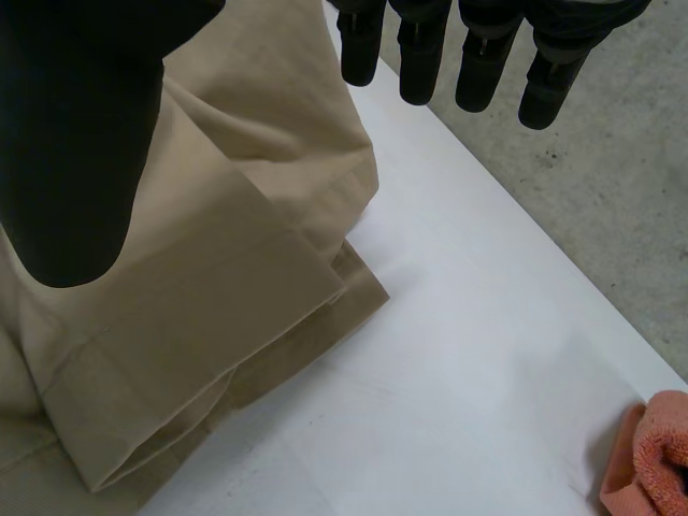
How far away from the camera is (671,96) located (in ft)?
1.661

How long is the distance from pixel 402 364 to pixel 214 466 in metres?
0.123

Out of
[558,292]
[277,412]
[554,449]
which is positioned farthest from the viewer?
[558,292]

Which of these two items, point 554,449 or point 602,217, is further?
point 602,217

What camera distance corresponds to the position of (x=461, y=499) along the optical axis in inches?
8.76

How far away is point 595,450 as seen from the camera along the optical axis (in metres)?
0.314

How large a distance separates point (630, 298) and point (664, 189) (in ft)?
0.497

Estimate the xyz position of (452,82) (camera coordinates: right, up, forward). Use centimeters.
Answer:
(17.1, 26.4, 64.6)

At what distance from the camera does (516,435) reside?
273mm

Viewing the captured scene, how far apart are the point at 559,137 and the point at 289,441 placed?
1.860 ft

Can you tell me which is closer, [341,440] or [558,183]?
[341,440]

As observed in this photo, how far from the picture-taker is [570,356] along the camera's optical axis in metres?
0.390

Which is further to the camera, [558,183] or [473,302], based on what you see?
[558,183]

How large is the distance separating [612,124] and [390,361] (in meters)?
0.497

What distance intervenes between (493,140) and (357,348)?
50.2cm

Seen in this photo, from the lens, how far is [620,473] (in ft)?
0.908

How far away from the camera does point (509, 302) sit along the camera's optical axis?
38.3cm

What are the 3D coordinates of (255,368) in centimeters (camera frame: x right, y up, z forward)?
(-4.0, -5.3, 19.8)

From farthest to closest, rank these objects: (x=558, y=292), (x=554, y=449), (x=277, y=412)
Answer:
(x=558, y=292)
(x=554, y=449)
(x=277, y=412)

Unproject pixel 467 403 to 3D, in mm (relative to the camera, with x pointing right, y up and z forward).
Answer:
(80, -94, 265)

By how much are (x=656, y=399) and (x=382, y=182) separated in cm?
30.4

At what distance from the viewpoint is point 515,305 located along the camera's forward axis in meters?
0.386

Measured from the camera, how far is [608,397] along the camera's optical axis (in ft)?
1.258
